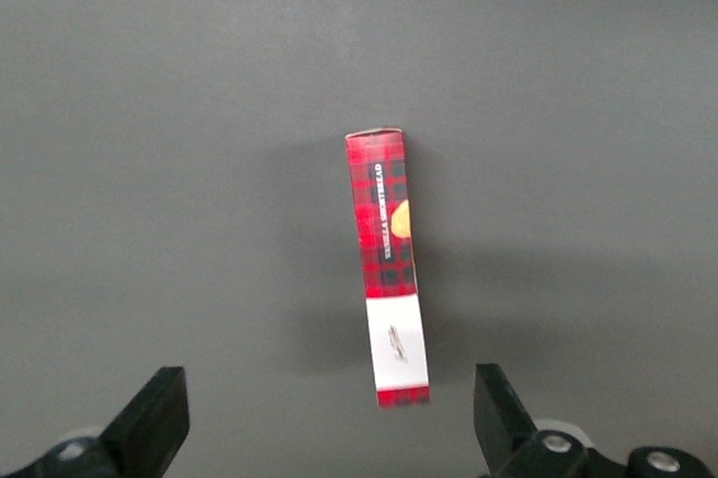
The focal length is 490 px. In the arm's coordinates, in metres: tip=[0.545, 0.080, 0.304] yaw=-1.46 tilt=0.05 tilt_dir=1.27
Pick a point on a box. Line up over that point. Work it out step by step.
Box: at (389, 266)
Where the gripper would land: (358, 241)
Error right in the picture ≈ 0.023 m
Error up in the picture ≈ -0.019 m
Picture right, in the arm's axes = (cos(yaw), sin(yaw)) = (cos(-1.46), sin(-1.46)) = (0.111, -0.994)
Picture up, in the arm's axes = (-sin(yaw), cos(yaw)) = (0.994, 0.111)
Move = error right × picture right + error up × picture up = 0.023 × (0.111, -0.994) + (-0.019) × (0.994, 0.111) = (-0.016, -0.025) m
Target = tip + move = (0.545, 0.080) + (-0.016, -0.025) = (0.529, 0.055) m
Length of the move = √((-0.016)² + (-0.025)²) = 0.030 m
Already lined up (within 0.02 m)? 0.030 ≥ 0.02, so no
